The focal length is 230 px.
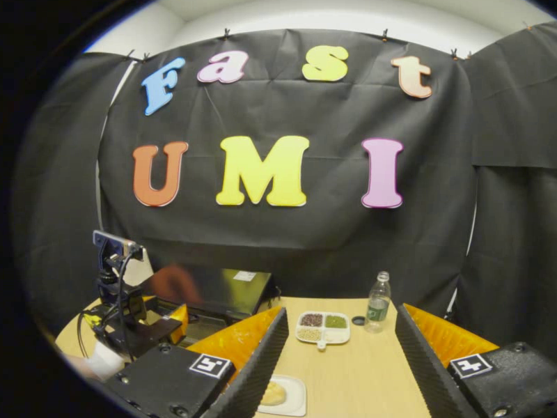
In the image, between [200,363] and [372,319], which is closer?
[200,363]

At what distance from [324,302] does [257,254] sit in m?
0.332

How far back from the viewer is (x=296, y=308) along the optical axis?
69.1 cm

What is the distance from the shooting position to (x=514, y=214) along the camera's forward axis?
43.8 centimetres

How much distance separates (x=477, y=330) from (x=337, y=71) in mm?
1426

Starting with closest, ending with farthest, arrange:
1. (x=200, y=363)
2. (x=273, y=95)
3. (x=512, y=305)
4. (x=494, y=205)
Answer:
(x=200, y=363) < (x=512, y=305) < (x=494, y=205) < (x=273, y=95)

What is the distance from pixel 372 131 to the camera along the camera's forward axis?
77.2 cm

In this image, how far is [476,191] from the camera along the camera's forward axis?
2.179ft

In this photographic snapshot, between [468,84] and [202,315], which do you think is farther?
[468,84]

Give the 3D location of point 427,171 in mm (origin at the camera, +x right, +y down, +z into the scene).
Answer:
(585, -185, 741)

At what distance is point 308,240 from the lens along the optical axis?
0.835m

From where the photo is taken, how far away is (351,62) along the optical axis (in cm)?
75.1

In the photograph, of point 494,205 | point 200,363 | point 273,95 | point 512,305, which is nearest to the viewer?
point 200,363

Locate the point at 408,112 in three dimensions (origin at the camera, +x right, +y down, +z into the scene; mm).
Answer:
(500, -472, 725)

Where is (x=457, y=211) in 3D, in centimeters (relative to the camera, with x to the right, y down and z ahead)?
(73.7, 0.0, 70.8)

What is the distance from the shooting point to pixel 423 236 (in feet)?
2.499

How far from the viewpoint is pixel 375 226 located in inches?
31.31

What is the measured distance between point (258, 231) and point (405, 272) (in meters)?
0.641

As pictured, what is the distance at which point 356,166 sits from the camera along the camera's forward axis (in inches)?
31.21

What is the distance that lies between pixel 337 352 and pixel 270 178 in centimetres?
70.5

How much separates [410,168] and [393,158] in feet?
0.273

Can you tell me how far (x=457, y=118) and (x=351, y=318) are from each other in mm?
1027

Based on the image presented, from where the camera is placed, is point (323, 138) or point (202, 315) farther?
point (323, 138)
